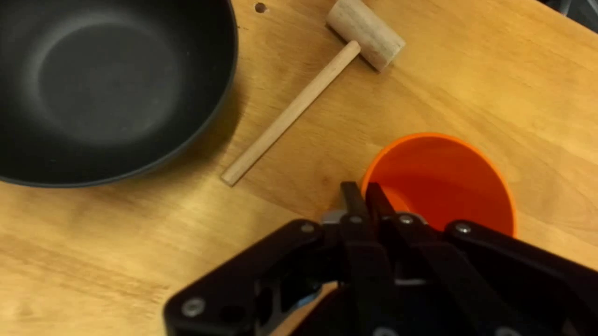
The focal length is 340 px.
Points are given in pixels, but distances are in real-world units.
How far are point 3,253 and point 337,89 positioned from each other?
0.843 feet

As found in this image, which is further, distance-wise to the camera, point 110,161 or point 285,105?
point 285,105

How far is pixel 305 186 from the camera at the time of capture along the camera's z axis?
0.866ft

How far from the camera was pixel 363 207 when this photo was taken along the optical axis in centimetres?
14.0

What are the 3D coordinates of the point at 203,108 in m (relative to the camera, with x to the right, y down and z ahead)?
(-0.062, -0.038, 0.217)

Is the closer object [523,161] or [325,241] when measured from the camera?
[325,241]

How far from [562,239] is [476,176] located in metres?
0.188

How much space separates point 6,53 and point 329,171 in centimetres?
23.0

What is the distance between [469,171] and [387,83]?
131 millimetres

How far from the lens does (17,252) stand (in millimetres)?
216

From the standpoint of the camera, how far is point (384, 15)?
0.309m

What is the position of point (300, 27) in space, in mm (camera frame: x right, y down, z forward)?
(-1, -120, 288)

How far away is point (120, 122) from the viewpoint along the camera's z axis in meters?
0.239

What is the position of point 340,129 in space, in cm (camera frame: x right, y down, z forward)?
(3.2, -3.3, 27.9)

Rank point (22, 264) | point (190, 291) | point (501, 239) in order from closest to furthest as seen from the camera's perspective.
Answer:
point (190, 291) < point (501, 239) < point (22, 264)

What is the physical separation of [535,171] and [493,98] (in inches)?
3.01

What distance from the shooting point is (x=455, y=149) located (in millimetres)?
187

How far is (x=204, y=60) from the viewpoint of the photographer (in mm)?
239

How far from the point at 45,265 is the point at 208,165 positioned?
0.390 feet

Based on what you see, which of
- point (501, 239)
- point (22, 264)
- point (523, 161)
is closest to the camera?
point (501, 239)

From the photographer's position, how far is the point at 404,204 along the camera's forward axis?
250 mm

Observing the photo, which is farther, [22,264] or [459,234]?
[22,264]

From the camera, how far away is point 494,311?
0.244ft
